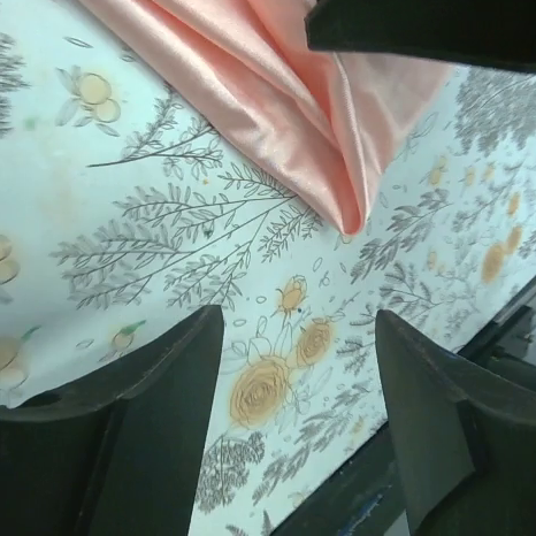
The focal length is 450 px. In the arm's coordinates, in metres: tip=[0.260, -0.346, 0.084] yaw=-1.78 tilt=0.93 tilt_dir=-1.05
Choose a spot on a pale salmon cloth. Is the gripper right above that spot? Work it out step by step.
Pale salmon cloth: pixel (322, 121)
Going straight down, the gripper lands at: (193, 273)
Offset right in the image ≈ 0.062 m
Offset up in the image ≈ 0.061 m
Image right, in the arm's axes = (cos(yaw), sin(yaw)) = (cos(-1.78), sin(-1.78)) = (-0.208, -0.978)
Image up, in the arm's axes = (-sin(yaw), cos(yaw)) = (0.978, -0.208)
Move = offset right × image right + offset up × image up = 0.062 × (-0.208, -0.978) + 0.061 × (0.978, -0.208) = (0.047, -0.073) m
Goal = tip + move = (0.260, -0.346) + (0.047, -0.073) = (0.307, -0.419) m
Length of the move = √(0.047² + (-0.073)²) = 0.087 m
Lined up (within 0.02 m)? 0.087 ≥ 0.02, so no
